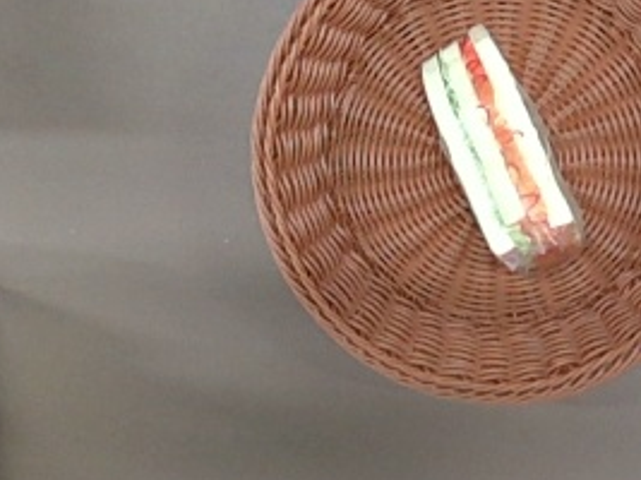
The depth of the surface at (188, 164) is 25.4 in.
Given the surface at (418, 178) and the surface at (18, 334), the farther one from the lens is the surface at (18, 334).
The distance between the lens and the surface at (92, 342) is 26.8 in.
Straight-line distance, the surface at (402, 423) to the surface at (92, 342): 8.7 in.
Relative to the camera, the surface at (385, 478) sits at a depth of 25.8 in.
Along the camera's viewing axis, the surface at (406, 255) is 24.0 in out.
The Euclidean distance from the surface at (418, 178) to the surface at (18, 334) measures 12.0 in.
